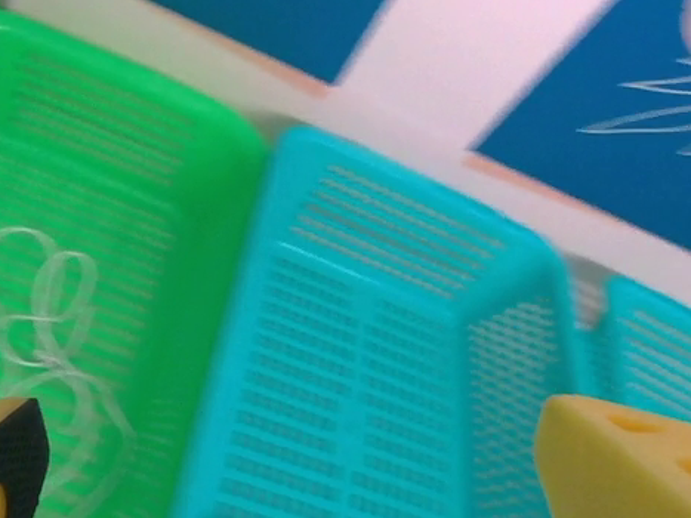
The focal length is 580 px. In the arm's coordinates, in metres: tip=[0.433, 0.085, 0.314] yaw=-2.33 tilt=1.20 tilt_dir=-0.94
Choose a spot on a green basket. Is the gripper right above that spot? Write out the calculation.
Green basket: at (28, 209)
Going straight down, the gripper lands: below the image
Offset right in the image ≈ -0.083 m
Offset up in the image ≈ 0.241 m
Image right, in the arm's axes = (cos(yaw), sin(yaw)) = (cos(-2.33), sin(-2.33)) = (-0.688, -0.725)
Image up, in the arm's axes = (-sin(yaw), cos(yaw)) = (0.725, -0.688)
Move = offset right × image right + offset up × image up = -0.083 × (-0.688, -0.725) + 0.241 × (0.725, -0.688) = (0.232, -0.106) m
Goal = tip + move = (0.433, 0.085) + (0.232, -0.106) = (0.665, -0.021) m
Distance to move = √(0.232² + (-0.106)²) = 0.255 m
Lined up (within 0.02 m)? 0.255 ≥ 0.02, so no
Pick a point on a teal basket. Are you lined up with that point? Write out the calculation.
Teal basket: at (395, 350)
Going straight down, the gripper lands: below the image
Offset right in the image ≈ 0.219 m
Offset up in the image ≈ 0.190 m
Image right, in the arm's axes = (cos(yaw), sin(yaw)) = (cos(-2.33), sin(-2.33)) = (-0.688, -0.725)
Image up, in the arm's axes = (-sin(yaw), cos(yaw)) = (0.725, -0.688)
Move = offset right × image right + offset up × image up = 0.219 × (-0.688, -0.725) + 0.190 × (0.725, -0.688) = (-0.013, -0.289) m
Goal = tip + move = (0.433, 0.085) + (-0.013, -0.289) = (0.420, -0.204) m
Distance to move = √((-0.013)² + (-0.289)²) = 0.289 m
Lined up (within 0.02 m)? 0.289 ≥ 0.02, so no
